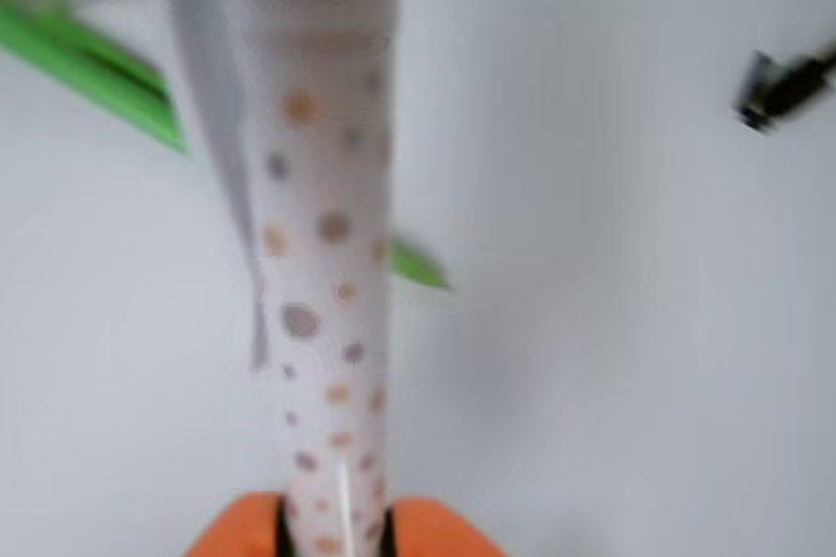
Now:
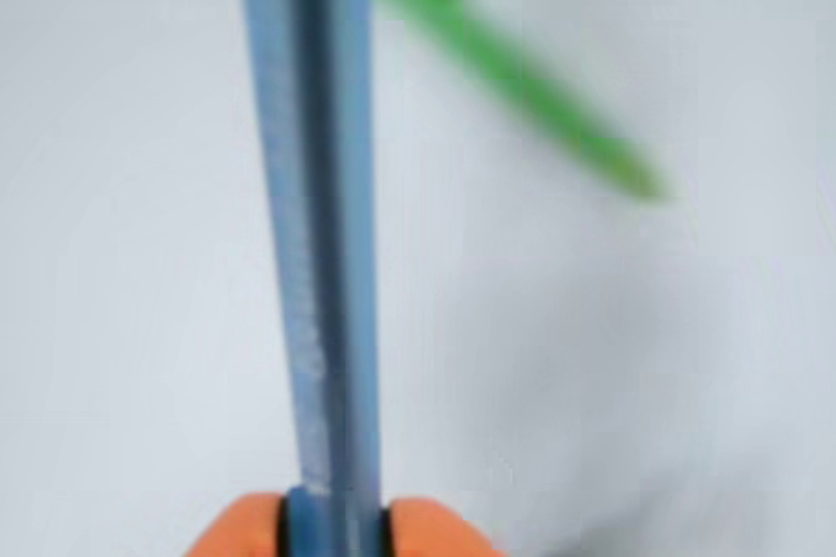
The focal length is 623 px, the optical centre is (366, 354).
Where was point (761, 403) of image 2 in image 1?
[665, 453]
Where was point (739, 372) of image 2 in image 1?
[641, 423]
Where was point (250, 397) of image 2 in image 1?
[77, 452]
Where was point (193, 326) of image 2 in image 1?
[7, 379]
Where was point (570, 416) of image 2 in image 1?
[449, 467]
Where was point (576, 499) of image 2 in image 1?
hidden
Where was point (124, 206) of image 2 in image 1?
out of view
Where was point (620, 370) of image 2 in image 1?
[507, 421]
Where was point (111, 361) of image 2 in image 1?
out of view
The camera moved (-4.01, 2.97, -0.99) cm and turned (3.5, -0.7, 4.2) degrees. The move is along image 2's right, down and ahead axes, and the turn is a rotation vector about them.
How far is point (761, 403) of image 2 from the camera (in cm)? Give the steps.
Match in image 1: (665, 453)
Lens distortion: small
Without the rotation = (665, 453) rotated by (-3.5, 0.7, -4.2) degrees = (686, 470)
Disparity in x = 686 − 761 = -75 px
Pixels from centre = 686 − 366 = 320 px
Depth = (focal length × move right − pixels from centre × move ahead) / disparity = (623 × (-4.01) − 320 × (-0.99)) / (-75) = (-2498.23 − (-316.8)) / (-75) = -2181.43 / (-75) = 29.1 cm
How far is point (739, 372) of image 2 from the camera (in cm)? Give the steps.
Match in image 1: (641, 423)
Lens distortion: small
Without the rotation = (641, 423) rotated by (-3.5, 0.7, -4.2) degrees = (658, 441)
Disparity in x = 658 − 739 = -81 px
Pixels from centre = 658 − 366 = 292 px
Depth = (focal length × move right − pixels from centre × move ahead) / disparity = (623 × (-4.01) − 292 × (-0.99)) / (-81) = (-2498.23 − (-289.08)) / (-81) = -2209.15 / (-81) = 27.3 cm
